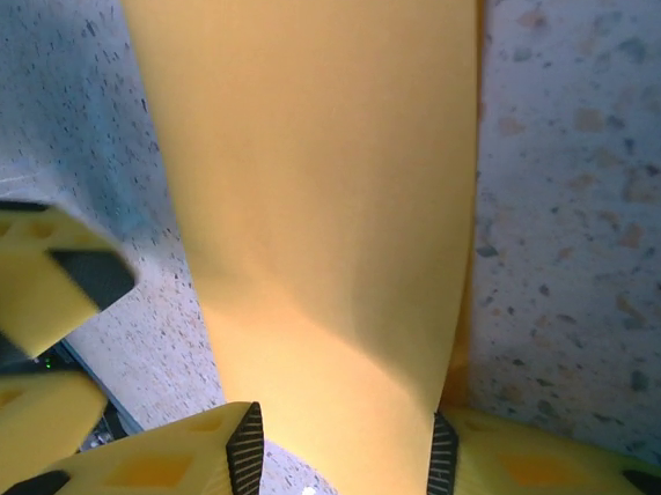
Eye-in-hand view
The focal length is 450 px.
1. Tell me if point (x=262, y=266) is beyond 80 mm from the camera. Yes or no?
yes
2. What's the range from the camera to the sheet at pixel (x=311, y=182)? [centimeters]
8.9 cm
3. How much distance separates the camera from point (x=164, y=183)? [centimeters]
13.7 cm
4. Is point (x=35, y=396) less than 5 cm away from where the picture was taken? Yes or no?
no
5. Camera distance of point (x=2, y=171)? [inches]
12.1 in
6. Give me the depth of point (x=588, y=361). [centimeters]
6.4 cm
